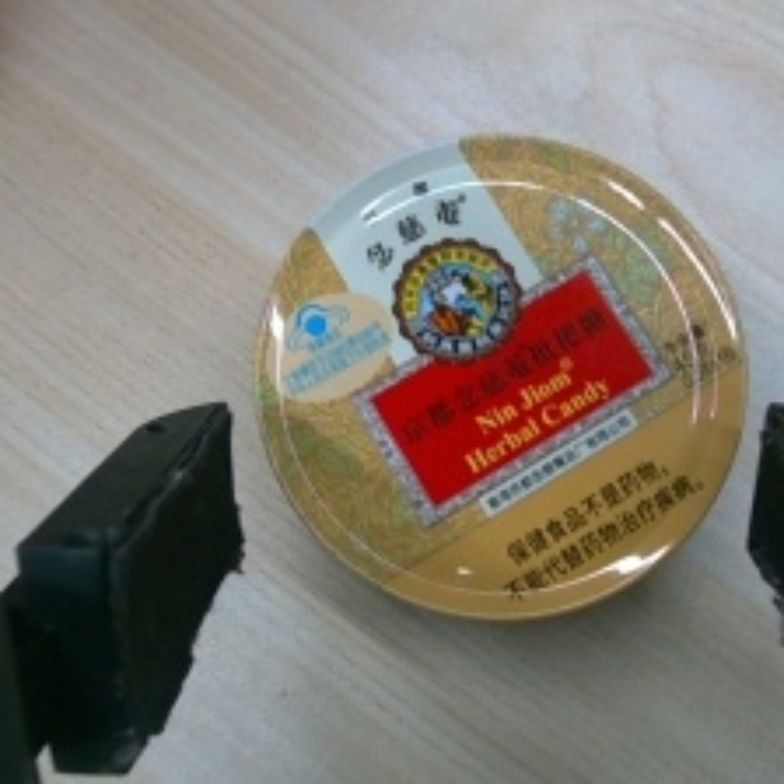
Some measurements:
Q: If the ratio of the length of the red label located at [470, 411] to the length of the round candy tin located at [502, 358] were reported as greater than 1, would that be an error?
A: Yes
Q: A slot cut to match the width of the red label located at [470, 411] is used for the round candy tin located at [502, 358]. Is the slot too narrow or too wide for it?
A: Too narrow
